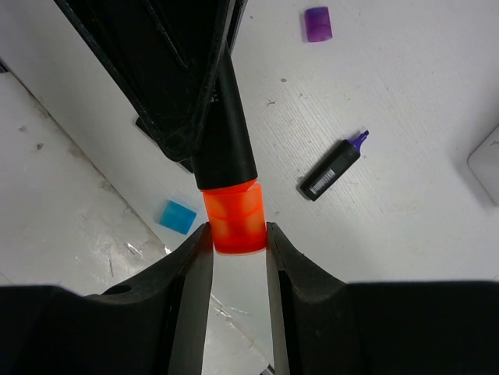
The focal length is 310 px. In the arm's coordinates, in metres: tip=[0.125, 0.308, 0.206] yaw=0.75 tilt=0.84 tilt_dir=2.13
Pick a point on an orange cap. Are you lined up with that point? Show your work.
Orange cap: pixel (235, 207)
Going straight down, the gripper lands at: (240, 229)
Gap right in the image ≈ -0.005 m
Gap up in the image ≈ 0.013 m
Image right, in the arm's axes = (cos(yaw), sin(yaw)) = (cos(0.75), sin(0.75)) = (0.732, 0.682)
Image up, in the arm's axes = (-sin(yaw), cos(yaw)) = (-0.682, 0.732)
Move = gap right × image right + gap up × image up = -0.005 × (0.732, 0.682) + 0.013 × (-0.682, 0.732) = (-0.013, 0.006) m
Target = tip + move = (0.125, 0.308) + (-0.013, 0.006) = (0.112, 0.314) m
Distance to move = √((-0.013)² + 0.006²) = 0.014 m
Lined up (within 0.02 m)? 0.014 < 0.02, so yes
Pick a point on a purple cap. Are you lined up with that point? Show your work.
Purple cap: pixel (317, 23)
Going straight down, the gripper lands at: (240, 229)
Gap right in the image ≈ 0.110 m
Gap up in the image ≈ 0.180 m
Image right, in the arm's axes = (cos(yaw), sin(yaw)) = (cos(0.75), sin(0.75)) = (0.732, 0.682)
Image up, in the arm's axes = (-sin(yaw), cos(yaw)) = (-0.682, 0.732)
Move = gap right × image right + gap up × image up = 0.110 × (0.732, 0.682) + 0.180 × (-0.682, 0.732) = (-0.042, 0.207) m
Target = tip + move = (0.125, 0.308) + (-0.042, 0.207) = (0.083, 0.515) m
Distance to move = √((-0.042)² + 0.207²) = 0.211 m
Lined up (within 0.02 m)? 0.211 ≥ 0.02, so no
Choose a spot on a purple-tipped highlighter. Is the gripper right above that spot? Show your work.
Purple-tipped highlighter: pixel (344, 155)
Going straight down, the gripper lands at: (240, 229)
Gap right in the image ≈ 0.144 m
Gap up in the image ≈ 0.045 m
Image right, in the arm's axes = (cos(yaw), sin(yaw)) = (cos(0.75), sin(0.75)) = (0.732, 0.682)
Image up, in the arm's axes = (-sin(yaw), cos(yaw)) = (-0.682, 0.732)
Move = gap right × image right + gap up × image up = 0.144 × (0.732, 0.682) + 0.045 × (-0.682, 0.732) = (0.075, 0.131) m
Target = tip + move = (0.125, 0.308) + (0.075, 0.131) = (0.200, 0.439) m
Distance to move = √(0.075² + 0.131²) = 0.151 m
Lined up (within 0.02 m)? 0.151 ≥ 0.02, so no
